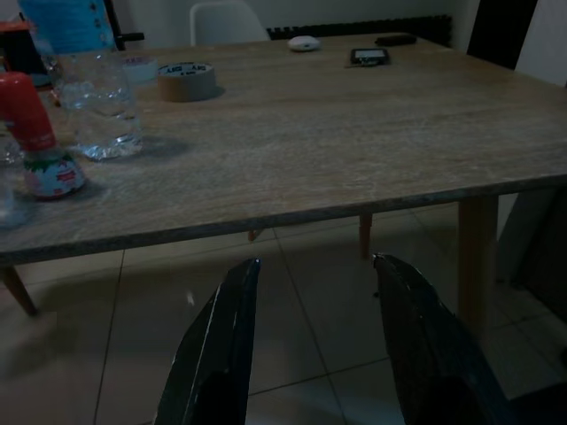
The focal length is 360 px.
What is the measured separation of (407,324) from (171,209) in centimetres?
25.8

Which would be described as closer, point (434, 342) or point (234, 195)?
point (434, 342)

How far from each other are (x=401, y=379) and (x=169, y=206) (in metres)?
0.263

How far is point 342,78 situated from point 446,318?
61.9cm

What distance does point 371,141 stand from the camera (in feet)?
1.345

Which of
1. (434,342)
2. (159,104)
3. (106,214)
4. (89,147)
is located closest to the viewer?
(434,342)

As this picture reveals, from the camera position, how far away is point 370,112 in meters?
0.485

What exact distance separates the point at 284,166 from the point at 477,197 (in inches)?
7.32

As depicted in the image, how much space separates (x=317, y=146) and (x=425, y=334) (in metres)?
0.342

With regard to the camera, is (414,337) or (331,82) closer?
(414,337)

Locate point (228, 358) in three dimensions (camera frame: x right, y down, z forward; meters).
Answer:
(-0.011, 0.028, 0.068)

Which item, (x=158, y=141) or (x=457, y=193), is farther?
(x=158, y=141)

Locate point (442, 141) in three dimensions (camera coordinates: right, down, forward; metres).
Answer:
(0.180, -0.076, 0.406)

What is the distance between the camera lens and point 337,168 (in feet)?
1.170

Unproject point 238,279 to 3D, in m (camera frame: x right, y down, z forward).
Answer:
(-0.011, 0.018, 0.091)

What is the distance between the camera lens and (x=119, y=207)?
1.021 feet

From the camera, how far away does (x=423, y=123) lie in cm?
44.8

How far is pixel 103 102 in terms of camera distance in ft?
1.148

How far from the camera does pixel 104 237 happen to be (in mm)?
277

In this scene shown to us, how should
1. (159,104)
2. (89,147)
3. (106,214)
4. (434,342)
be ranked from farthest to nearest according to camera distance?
(159,104)
(89,147)
(106,214)
(434,342)

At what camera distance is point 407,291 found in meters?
0.084

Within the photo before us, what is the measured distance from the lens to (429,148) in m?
0.391

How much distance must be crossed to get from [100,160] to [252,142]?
6.57 inches
